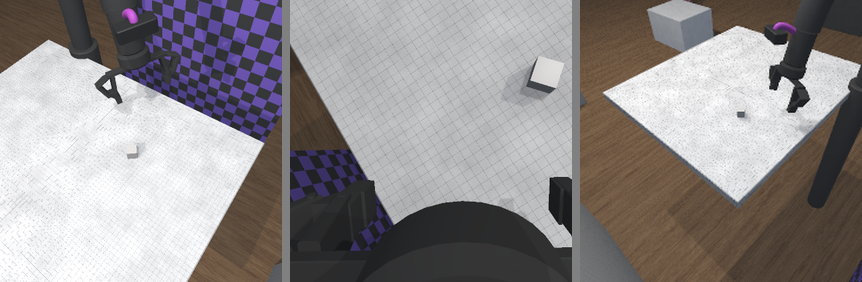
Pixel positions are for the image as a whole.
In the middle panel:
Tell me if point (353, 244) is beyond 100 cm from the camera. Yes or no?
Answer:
no
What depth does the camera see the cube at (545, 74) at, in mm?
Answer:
205
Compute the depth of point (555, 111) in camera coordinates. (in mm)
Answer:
224
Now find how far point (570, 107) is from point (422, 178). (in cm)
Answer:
15
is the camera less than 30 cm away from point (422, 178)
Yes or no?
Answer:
yes
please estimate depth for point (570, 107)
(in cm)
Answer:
22
